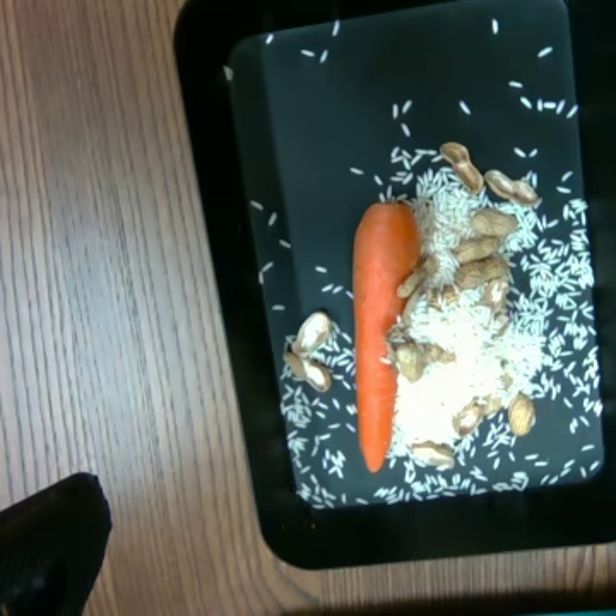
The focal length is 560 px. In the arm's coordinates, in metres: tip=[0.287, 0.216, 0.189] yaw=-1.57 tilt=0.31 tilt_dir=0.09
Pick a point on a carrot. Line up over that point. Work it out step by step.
Carrot: at (382, 325)
Going straight down, the gripper lands at: (381, 330)
Error right in the image ≈ 0.000 m
Error up in the image ≈ 0.002 m
Image right, in the arm's axes = (cos(yaw), sin(yaw)) = (cos(-1.57), sin(-1.57)) = (0.001, -1.000)
Image up, in the arm's axes = (-sin(yaw), cos(yaw)) = (1.000, 0.001)
Move = error right × image right + error up × image up = 0.000 × (0.001, -1.000) + 0.002 × (1.000, 0.001) = (0.002, 0.000) m
New position = tip + move = (0.287, 0.216) + (0.002, 0.000) = (0.289, 0.216) m
Distance to move = √(0.002² + 0.000²) = 0.002 m
Already lined up (within 0.02 m)? 0.002 < 0.02, so yes
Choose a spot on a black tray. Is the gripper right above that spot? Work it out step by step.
Black tray: at (233, 257)
Going straight down, the gripper lands at: (381, 330)
Error right in the image ≈ -0.075 m
Error up in the image ≈ 0.032 m
Image right, in the arm's axes = (cos(yaw), sin(yaw)) = (cos(-1.57), sin(-1.57)) = (0.001, -1.000)
Image up, in the arm's axes = (-sin(yaw), cos(yaw)) = (1.000, 0.001)
Move = error right × image right + error up × image up = -0.075 × (0.001, -1.000) + 0.032 × (1.000, 0.001) = (0.032, 0.075) m
New position = tip + move = (0.287, 0.216) + (0.032, 0.075) = (0.319, 0.291) m
Distance to move = √(0.032² + 0.075²) = 0.082 m
Lined up (within 0.02 m)? 0.082 ≥ 0.02, so no
